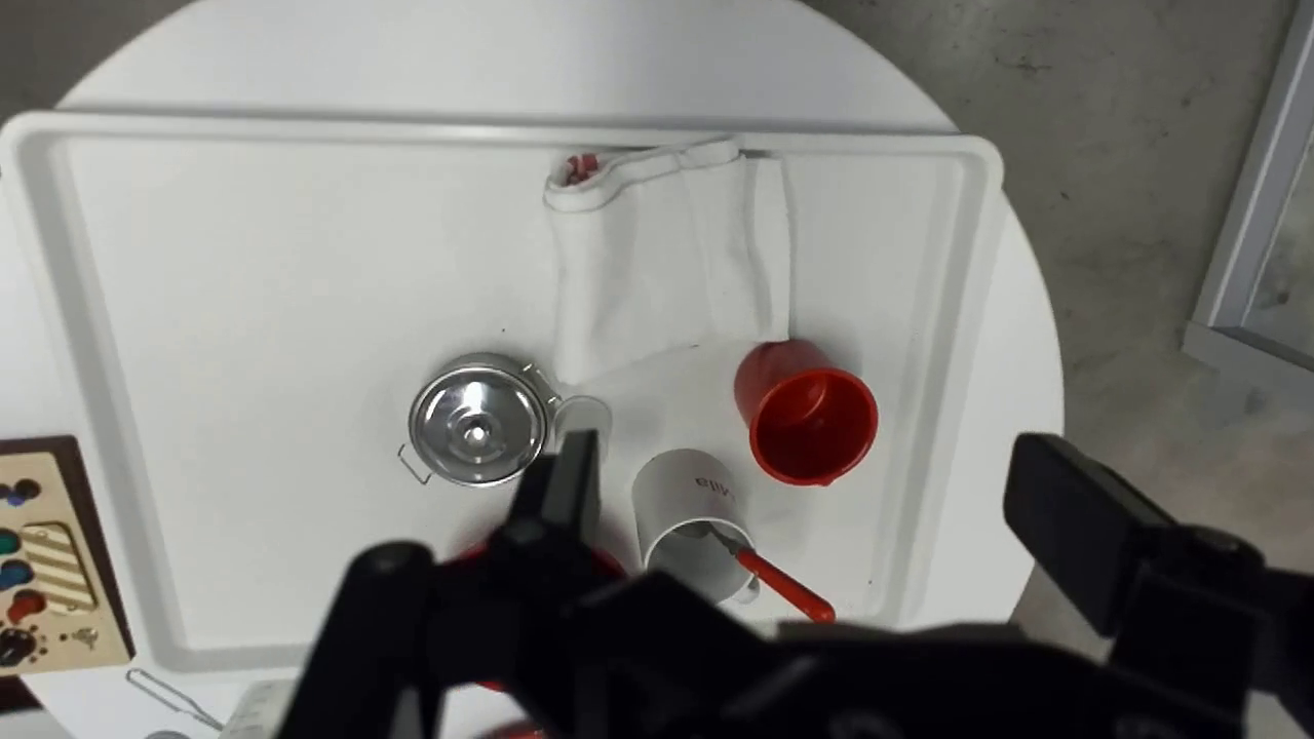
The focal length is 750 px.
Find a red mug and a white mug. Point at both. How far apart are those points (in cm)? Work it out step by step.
Red mug: pixel (805, 403), depth ≈ 60.5 cm
White mug: pixel (686, 494), depth ≈ 55.5 cm
Gap across the image ≈ 11.7 cm
Depth gap = 60.5 - 55.5 = 5.0 cm
Distance = √(gap across the image² + depth gap²) = √(11.7² + 5.0²) = 12.7 cm
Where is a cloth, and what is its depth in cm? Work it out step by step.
Location: (668, 217)
Edges: (559, 272), (790, 244)
Apparent size = √((790 - 559)² + (272 - 244)²) = 233 px
True size ≈ 16.8 cm
Distance from the camera = focal length × true size / apparent size = 750 × 16.8 / 233 = 54.1 cm
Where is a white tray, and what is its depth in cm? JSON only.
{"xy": [280, 260], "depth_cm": 51.8}
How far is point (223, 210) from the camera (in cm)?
50.3
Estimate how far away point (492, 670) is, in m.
0.115
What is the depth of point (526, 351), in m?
0.565
